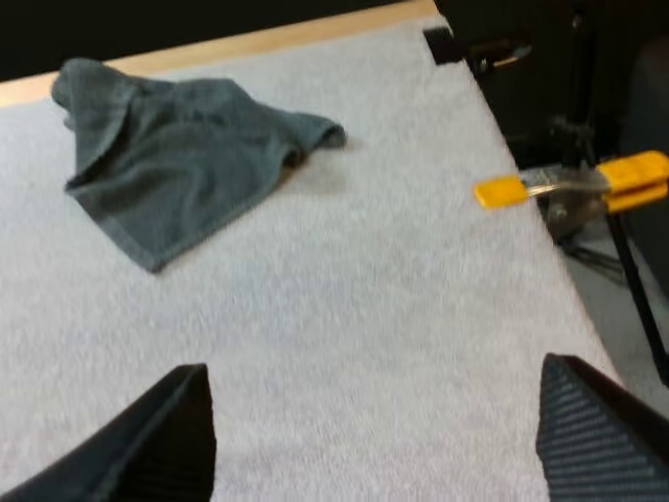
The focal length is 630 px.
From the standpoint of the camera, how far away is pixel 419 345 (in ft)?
1.294

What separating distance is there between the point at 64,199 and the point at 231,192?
0.485 feet

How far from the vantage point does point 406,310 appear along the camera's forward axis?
415mm

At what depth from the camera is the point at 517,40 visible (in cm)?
64.6

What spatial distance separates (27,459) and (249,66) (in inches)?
17.08

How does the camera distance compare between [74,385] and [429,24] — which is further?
[429,24]

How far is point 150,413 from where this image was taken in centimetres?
9.1

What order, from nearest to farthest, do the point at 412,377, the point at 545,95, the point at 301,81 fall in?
the point at 412,377, the point at 301,81, the point at 545,95

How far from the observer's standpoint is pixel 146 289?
454mm

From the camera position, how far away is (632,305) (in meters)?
1.276

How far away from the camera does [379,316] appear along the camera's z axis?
41.4cm

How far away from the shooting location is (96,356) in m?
0.416

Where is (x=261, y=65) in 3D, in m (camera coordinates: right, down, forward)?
(-0.082, -0.199, 0.652)

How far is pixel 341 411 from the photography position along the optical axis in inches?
14.61

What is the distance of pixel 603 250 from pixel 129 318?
1.138m

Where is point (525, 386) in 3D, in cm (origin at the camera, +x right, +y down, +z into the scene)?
(10.5, 7.2, 36.6)

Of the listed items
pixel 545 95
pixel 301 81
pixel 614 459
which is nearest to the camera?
pixel 614 459

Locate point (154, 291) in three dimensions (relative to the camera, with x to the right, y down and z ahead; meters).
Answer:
(-0.133, 0.022, 0.451)

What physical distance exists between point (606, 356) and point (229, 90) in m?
0.386

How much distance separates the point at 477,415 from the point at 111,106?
0.428 metres

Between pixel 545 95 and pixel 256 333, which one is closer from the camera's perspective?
pixel 256 333

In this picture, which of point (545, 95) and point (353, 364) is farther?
point (545, 95)

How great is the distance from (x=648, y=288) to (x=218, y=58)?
95.4cm
